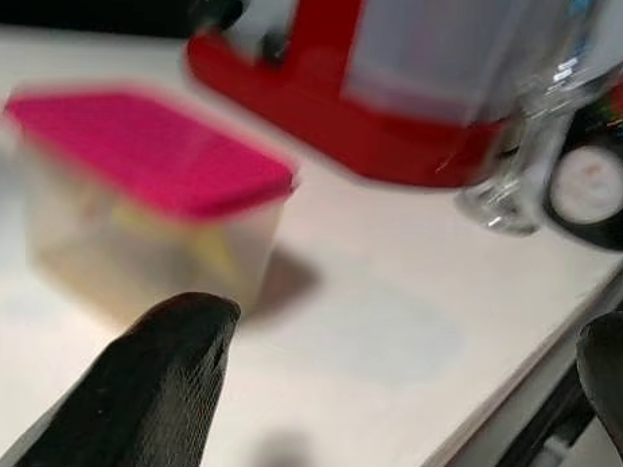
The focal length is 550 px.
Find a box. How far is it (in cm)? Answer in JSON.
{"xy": [140, 201], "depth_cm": 17.0}
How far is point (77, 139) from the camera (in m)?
0.182
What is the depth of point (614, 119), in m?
0.380
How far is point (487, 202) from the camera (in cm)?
41.9
